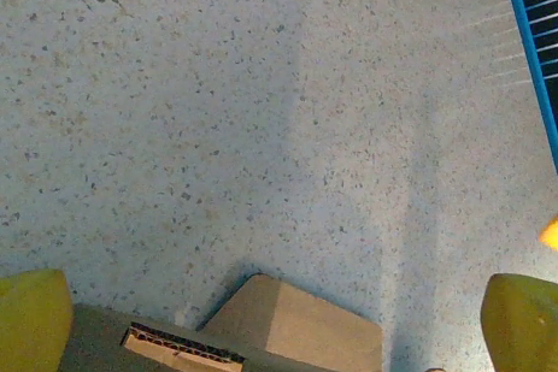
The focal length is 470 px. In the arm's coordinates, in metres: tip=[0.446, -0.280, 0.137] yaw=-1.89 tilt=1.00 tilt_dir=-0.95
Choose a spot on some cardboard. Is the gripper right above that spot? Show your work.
Cardboard: at (292, 326)
Going straight down, the gripper lands at: (63, 275)
Gap right in the image ≈ 0.119 m
Gap up in the image ≈ -0.028 m
Image right, in the arm's axes = (cos(yaw), sin(yaw)) = (cos(-1.89), sin(-1.89)) = (-0.314, -0.949)
Image up, in the arm's axes = (-sin(yaw), cos(yaw)) = (0.949, -0.314)
Move = gap right * image right + gap up * image up = 0.119 * (-0.314, -0.949) + (-0.028) * (0.949, -0.314) = (-0.064, -0.104) m
New position = tip + move = (0.446, -0.280) + (-0.064, -0.104) = (0.382, -0.384) m
Length of the move = sqrt((-0.064)^2 + (-0.104)^2) = 0.122 m
Lined up (within 0.02 m)? 0.122 >= 0.02, so no
